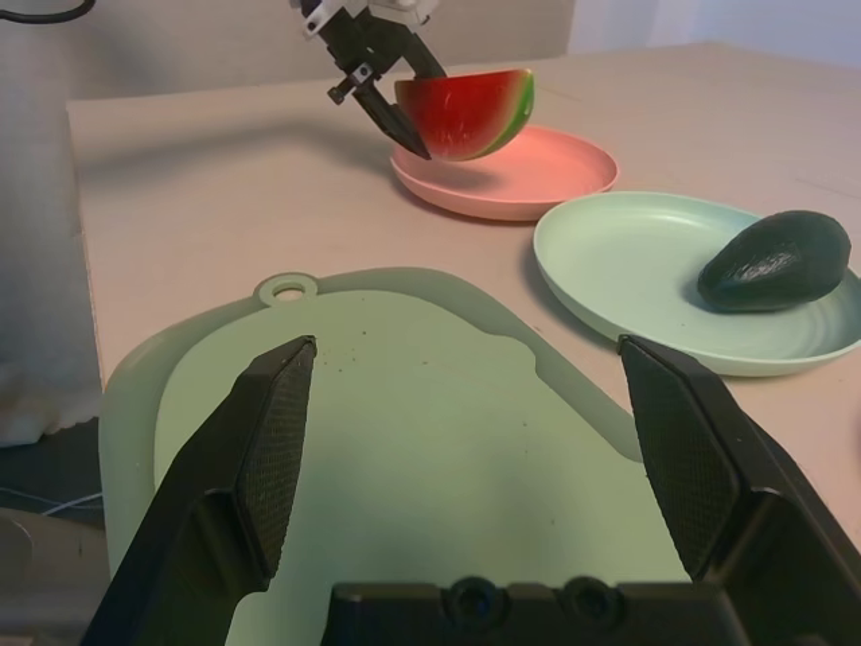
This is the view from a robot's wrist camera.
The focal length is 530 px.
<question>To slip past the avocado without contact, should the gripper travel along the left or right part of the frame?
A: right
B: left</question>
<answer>B: left</answer>
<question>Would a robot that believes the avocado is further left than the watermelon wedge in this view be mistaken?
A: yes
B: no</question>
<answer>A: yes</answer>
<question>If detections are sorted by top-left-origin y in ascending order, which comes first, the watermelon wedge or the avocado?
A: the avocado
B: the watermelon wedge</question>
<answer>B: the watermelon wedge</answer>
